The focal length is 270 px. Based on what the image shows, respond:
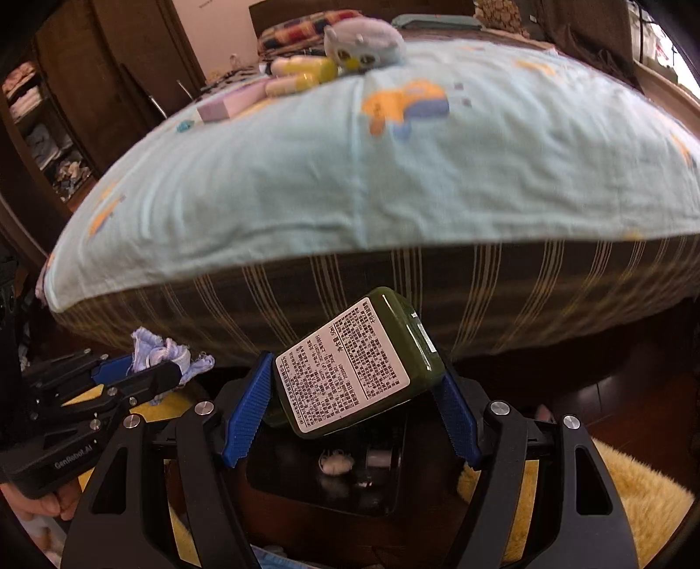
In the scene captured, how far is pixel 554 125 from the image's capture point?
0.089 meters

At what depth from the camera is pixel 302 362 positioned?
0.097 metres

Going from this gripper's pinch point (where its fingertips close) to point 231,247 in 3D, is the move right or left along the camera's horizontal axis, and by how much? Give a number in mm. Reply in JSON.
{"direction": "left", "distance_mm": 62}

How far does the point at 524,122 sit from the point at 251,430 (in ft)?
0.572

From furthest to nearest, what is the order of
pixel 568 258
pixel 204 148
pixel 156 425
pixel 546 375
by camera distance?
pixel 546 375
pixel 204 148
pixel 568 258
pixel 156 425

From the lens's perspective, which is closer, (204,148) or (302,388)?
(302,388)

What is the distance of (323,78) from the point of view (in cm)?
19.3

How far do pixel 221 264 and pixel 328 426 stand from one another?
10.0 cm

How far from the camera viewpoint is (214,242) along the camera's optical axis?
13.2 centimetres

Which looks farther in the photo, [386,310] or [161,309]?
[161,309]

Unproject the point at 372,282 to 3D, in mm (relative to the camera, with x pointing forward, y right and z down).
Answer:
(130, 12, -3)

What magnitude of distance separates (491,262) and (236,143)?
157mm

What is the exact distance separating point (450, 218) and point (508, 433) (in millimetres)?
86

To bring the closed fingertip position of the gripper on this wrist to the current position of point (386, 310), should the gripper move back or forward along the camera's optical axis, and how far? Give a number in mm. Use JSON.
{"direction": "back", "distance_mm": 42}

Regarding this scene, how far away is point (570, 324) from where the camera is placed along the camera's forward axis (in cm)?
15.4

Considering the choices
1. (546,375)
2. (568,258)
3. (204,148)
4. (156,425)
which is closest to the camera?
(156,425)

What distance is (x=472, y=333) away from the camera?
16.3 centimetres

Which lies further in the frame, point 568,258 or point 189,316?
point 189,316

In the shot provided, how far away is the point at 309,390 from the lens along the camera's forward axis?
93 millimetres

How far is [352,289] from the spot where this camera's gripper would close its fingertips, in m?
0.036

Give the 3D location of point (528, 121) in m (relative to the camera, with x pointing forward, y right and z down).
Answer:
(0.092, 0.088, -0.082)

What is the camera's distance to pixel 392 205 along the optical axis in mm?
110

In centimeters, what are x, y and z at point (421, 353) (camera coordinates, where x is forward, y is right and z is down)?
(7.7, 2.2, 2.0)

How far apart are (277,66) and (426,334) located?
0.966 feet

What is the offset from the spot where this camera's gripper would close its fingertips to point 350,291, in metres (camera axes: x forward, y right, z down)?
(0.006, 0.000, -0.035)

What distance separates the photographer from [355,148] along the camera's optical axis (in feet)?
0.359

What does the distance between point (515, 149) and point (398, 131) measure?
5.6 centimetres
